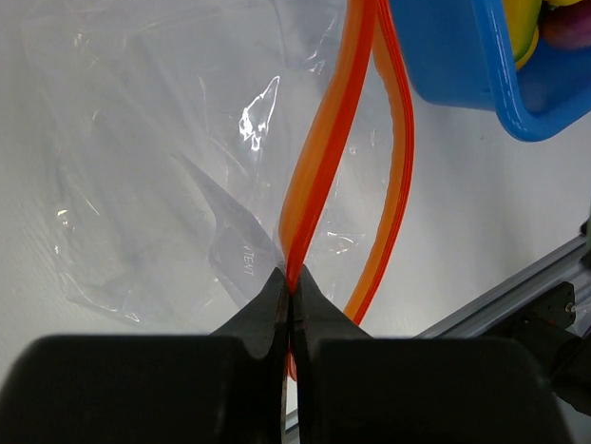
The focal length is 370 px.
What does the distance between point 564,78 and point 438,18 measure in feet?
0.400

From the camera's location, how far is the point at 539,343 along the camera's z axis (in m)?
0.441

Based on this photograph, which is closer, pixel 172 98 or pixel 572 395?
pixel 172 98

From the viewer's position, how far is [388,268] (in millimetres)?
383

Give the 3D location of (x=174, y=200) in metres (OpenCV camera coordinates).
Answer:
(-0.095, -0.017, 0.291)

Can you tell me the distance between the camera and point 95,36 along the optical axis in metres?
0.250

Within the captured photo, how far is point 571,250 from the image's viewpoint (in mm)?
497

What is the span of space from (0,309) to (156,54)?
0.213 metres

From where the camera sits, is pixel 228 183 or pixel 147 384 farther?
pixel 228 183

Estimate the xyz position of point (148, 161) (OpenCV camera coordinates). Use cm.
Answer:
(-11.0, -4.6, 27.8)

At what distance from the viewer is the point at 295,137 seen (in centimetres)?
31.6

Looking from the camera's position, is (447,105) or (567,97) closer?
(567,97)

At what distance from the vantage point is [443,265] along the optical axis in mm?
412

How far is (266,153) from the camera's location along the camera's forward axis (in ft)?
1.017

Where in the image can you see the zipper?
(327, 136)

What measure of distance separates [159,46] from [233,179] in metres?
0.110

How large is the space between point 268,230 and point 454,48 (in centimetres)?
19.9

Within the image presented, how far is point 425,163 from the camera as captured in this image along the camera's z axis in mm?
371
